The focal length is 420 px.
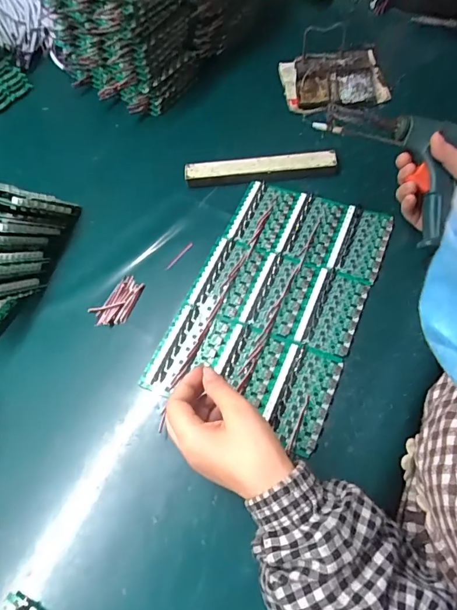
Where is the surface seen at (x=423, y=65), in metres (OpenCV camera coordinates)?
(0.286, -0.352, 0.615)

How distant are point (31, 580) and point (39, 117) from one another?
0.625 metres

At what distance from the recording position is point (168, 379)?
437 millimetres

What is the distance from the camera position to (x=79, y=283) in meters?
0.505

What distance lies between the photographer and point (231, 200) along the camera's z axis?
0.546 metres

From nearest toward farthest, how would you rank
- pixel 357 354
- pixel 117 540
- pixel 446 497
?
pixel 446 497 → pixel 117 540 → pixel 357 354

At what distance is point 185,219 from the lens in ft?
1.769

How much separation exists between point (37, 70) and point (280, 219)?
0.524m

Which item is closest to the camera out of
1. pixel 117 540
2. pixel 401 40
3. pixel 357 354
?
pixel 117 540

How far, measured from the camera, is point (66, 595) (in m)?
0.355

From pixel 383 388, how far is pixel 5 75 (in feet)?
2.385

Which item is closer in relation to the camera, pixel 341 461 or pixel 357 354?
pixel 341 461

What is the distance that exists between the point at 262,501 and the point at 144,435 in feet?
0.492

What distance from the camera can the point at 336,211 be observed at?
0.520m

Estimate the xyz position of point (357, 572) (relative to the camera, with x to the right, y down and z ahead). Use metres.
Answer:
(0.090, 0.187, 0.294)

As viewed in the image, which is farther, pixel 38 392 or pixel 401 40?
pixel 401 40

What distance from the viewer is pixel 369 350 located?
0.434 metres

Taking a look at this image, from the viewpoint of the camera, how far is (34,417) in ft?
1.461

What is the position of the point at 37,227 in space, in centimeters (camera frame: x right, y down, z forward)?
(-23.0, -9.3, 50.3)

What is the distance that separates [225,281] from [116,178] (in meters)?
0.232

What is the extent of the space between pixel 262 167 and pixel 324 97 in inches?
6.45

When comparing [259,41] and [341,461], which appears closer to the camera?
[341,461]

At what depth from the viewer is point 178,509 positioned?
1.250ft
